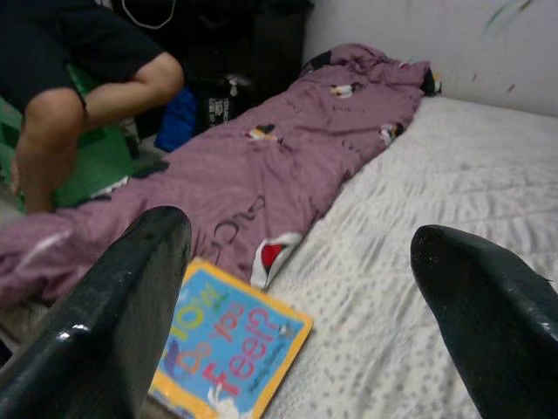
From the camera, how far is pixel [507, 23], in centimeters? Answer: Roughly 111.1 cm.
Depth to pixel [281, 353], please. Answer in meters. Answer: Roughly 0.396 m.
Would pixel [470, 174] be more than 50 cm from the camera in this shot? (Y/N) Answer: Y.
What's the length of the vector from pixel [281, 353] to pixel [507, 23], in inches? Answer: Roughly 49.6 in.
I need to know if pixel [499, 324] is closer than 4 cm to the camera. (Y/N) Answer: N.
